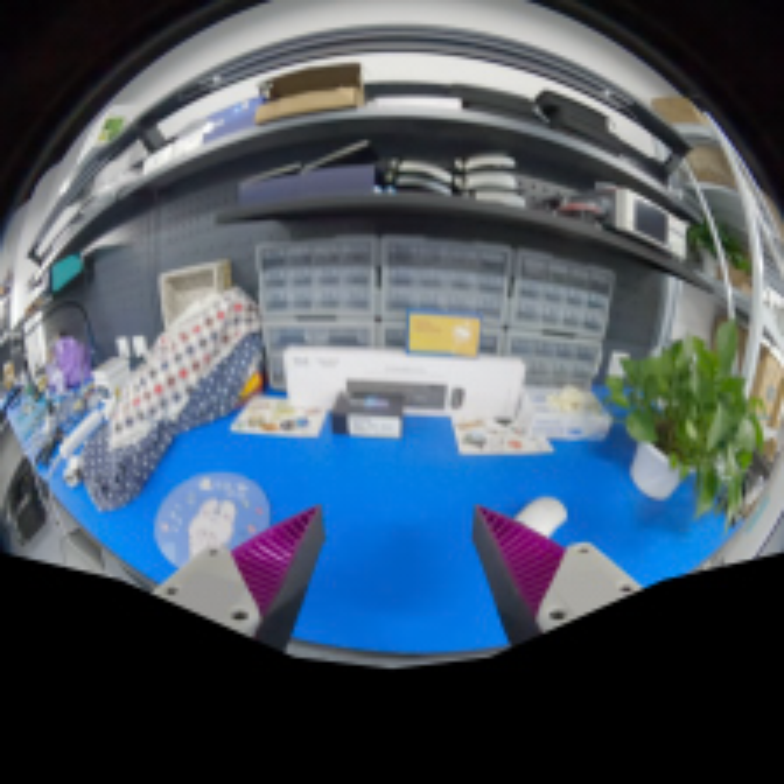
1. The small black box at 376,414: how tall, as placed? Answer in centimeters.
approximately 5.3 centimetres
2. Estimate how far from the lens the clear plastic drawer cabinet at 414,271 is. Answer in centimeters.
approximately 60.8 centimetres
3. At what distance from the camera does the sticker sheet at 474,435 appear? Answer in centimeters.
approximately 61.8 centimetres
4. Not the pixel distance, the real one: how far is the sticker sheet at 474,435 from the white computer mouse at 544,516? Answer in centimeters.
approximately 25.9 centimetres
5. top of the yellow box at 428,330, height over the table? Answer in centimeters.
approximately 21.8 centimetres
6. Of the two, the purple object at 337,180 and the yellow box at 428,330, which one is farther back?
the yellow box
